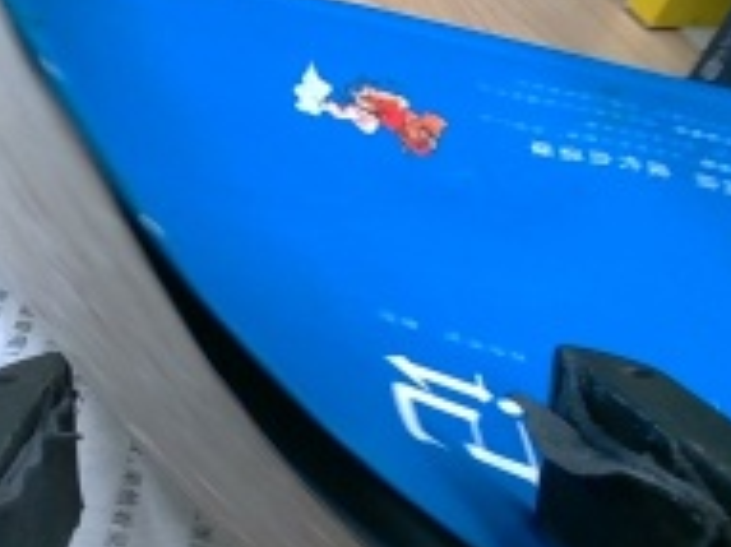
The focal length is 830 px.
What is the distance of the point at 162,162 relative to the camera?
0.159 m

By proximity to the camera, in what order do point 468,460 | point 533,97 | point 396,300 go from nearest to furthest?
point 468,460 < point 396,300 < point 533,97

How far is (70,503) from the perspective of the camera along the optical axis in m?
0.085

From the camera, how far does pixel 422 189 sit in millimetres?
173

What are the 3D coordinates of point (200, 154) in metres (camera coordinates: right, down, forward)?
(-0.033, -0.023, 0.163)

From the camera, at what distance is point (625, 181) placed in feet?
0.629

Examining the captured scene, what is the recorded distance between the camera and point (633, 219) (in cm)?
18.3

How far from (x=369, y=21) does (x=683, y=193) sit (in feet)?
0.270

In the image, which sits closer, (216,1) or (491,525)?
(491,525)

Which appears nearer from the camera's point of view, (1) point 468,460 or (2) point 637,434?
(2) point 637,434

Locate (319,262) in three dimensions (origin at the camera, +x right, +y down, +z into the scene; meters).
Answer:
(-0.008, -0.002, 0.145)

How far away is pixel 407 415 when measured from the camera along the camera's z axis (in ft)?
0.379

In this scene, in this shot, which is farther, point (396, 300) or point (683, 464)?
point (396, 300)

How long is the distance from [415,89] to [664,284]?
0.224 feet

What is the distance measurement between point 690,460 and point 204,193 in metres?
0.100

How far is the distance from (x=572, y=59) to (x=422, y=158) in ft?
0.210

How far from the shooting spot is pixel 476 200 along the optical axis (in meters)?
0.175

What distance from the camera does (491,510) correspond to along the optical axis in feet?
0.335

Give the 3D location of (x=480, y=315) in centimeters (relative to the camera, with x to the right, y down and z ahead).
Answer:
(1.9, 0.7, 14.5)

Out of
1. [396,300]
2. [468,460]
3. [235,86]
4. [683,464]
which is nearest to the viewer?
[683,464]

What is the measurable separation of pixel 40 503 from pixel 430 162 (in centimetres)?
12.2

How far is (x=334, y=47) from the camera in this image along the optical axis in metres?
0.200

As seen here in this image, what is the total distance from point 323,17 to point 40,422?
149mm
